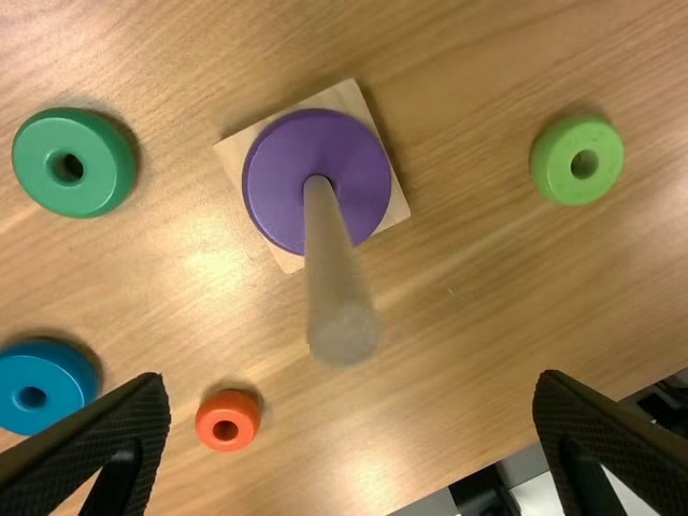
Q1. When you look at this photo, can you tell me which of the two, the upright peg @ x=342, y=312 or the spot at pixel x=182, y=286, is positioned farther away from the camera that took it?
A1. the spot at pixel x=182, y=286

Q2. Please determine whether the spot at pixel x=588, y=484 is closer to the camera than the spot at pixel x=575, y=108.
A2. yes

Q3. Estimate the distance between the camera and the spot at pixel x=416, y=57. In centimeters, please.
A3. 23.5cm

Q4. What's the camera's distance to the spot at pixel x=79, y=122, in centimeters?
A4. 21.1cm

Q5. What's the camera's distance to the spot at pixel x=218, y=373, in centimeters?
A5. 29.1cm

Q6. Work out how far the spot at pixel x=65, y=398 is from the camera's viewpoint. In centimeters, please.
A6. 26.3cm

